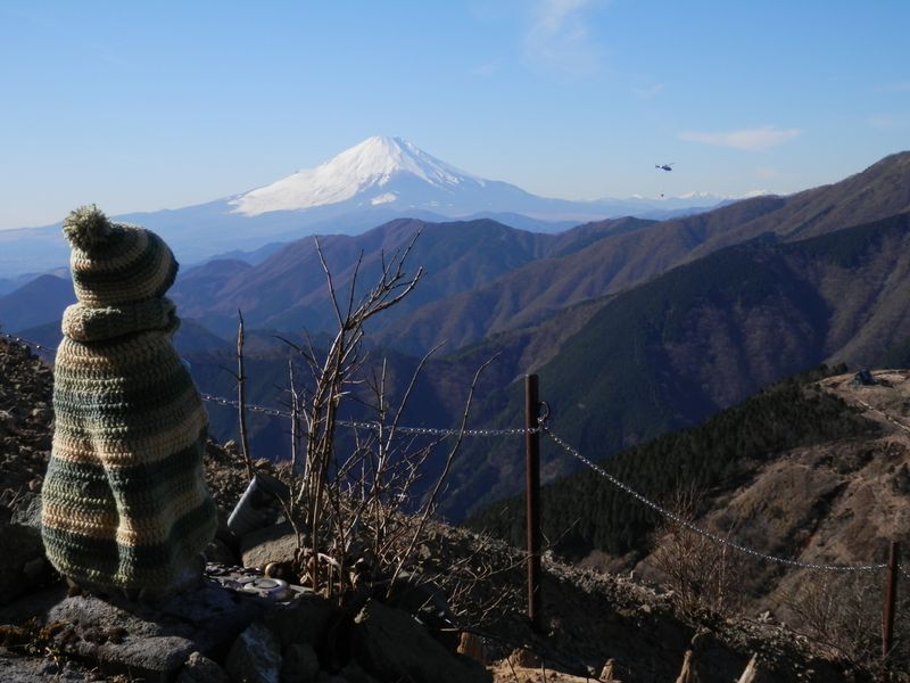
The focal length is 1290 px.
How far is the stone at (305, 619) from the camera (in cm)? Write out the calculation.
Endpoints: (262, 615), (337, 615)
Real span ≈ 8.4 cm
Apparent span = 337 - 262 = 75 px
Distance = focal length · real span / apparent span = 1290 · 8.4 / 75 = 144.5 cm
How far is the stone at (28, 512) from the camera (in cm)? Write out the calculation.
Endpoints: (37, 494), (37, 530)
Real span ≈ 5.0 cm
Apparent span = 530 - 494 = 36 px
Distance = focal length · real span / apparent span = 1290 · 5.0 / 36 = 179.2 cm
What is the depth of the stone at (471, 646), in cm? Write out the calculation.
Endpoints: (457, 647), (486, 659)
Real span ≈ 10.1 cm
Apparent span = √((486 - 457)² + (659 - 647)²) = 31 px
Distance = focal length · real span / apparent span = 1290 · 10.1 / 31 = 420.3 cm
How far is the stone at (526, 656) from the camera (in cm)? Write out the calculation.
Endpoints: (508, 657), (539, 659)
Real span ≈ 10.2 cm
Apparent span = √((539 - 508)² + (659 - 657)²) = 31 px
Distance = focal length · real span / apparent span = 1290 · 10.2 / 31 = 424.5 cm
